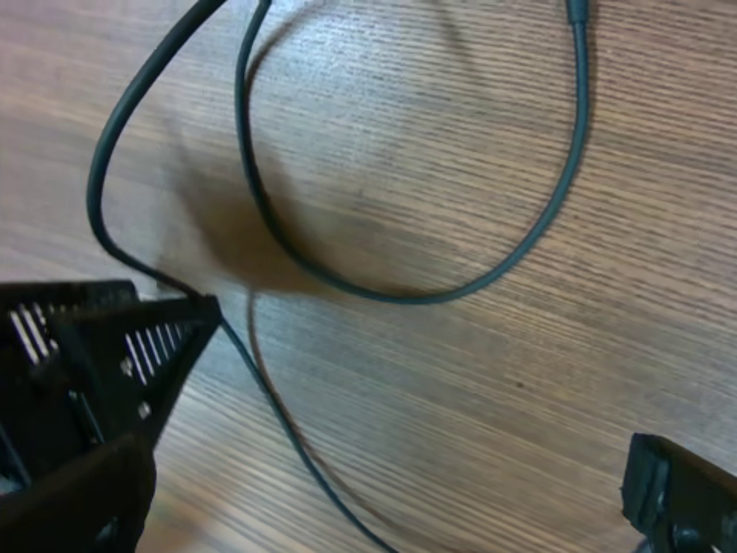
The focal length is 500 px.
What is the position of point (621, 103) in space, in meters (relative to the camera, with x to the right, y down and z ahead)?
(0.088, -0.060, 0.168)

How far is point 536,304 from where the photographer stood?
0.203 metres

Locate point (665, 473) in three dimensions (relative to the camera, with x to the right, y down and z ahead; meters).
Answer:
(0.051, 0.034, 0.082)

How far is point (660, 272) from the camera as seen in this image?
18.0 centimetres

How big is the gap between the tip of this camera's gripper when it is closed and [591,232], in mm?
131

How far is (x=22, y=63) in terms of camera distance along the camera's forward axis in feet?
0.904

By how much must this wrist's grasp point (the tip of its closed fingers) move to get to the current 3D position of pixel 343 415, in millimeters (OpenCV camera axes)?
(-18, 39, 170)

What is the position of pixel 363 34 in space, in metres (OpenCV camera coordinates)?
(-0.002, -0.096, 0.197)

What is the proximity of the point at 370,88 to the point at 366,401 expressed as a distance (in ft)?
0.493

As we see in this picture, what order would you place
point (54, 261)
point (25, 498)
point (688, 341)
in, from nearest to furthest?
1. point (25, 498)
2. point (688, 341)
3. point (54, 261)

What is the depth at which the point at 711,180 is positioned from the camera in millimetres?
164

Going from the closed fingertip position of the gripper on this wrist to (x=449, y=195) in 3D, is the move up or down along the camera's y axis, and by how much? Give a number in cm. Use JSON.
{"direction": "up", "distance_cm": 6.8}

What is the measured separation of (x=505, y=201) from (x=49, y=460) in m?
0.186

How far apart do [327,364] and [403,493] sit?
82 mm

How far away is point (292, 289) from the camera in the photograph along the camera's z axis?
9.89 inches

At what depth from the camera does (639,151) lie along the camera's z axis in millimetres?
170

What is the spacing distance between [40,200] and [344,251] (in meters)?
0.201

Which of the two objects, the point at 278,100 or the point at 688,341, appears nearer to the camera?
the point at 688,341

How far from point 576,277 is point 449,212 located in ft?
0.188

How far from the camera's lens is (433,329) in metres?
0.226

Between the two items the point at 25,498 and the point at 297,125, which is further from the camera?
the point at 297,125

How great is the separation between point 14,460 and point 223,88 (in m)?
0.165

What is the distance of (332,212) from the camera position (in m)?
0.228

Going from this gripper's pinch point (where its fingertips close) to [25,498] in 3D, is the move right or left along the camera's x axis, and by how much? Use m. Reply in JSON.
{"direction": "left", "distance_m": 0.051}

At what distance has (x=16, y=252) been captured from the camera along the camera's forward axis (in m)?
0.332

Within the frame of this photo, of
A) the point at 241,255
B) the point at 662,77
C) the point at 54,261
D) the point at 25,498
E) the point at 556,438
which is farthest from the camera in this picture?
the point at 54,261
